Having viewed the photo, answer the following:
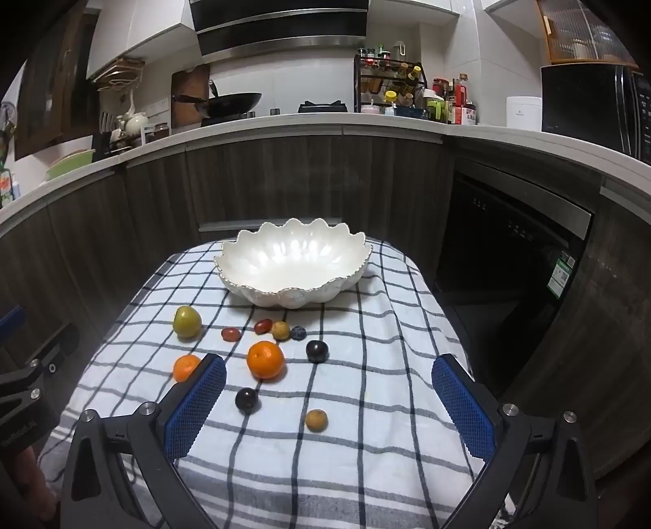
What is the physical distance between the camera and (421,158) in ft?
2.520

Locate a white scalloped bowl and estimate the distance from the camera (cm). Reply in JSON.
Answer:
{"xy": [295, 264], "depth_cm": 51.7}

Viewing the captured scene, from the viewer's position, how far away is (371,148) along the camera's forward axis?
760 mm

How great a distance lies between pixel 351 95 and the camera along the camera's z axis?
1.076 meters

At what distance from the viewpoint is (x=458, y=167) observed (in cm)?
70.3

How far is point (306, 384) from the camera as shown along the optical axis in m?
0.279

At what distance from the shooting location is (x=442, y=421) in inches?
8.24

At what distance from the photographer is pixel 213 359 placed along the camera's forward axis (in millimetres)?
94

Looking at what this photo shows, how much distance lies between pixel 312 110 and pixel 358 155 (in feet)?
1.035

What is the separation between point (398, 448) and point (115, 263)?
1187mm

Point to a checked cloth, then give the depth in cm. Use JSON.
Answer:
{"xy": [366, 407], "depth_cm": 24.9}

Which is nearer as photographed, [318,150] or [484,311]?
[484,311]

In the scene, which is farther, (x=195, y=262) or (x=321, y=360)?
(x=195, y=262)

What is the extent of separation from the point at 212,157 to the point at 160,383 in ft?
2.635

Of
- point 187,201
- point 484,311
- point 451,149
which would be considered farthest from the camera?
point 187,201

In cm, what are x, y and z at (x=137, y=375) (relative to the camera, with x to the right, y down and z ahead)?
(-27.4, 13.5, 26.1)

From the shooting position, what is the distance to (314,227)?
1.827 feet

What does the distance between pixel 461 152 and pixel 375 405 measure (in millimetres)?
803

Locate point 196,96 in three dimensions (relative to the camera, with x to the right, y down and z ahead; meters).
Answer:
(-0.773, -1.073, 1.009)
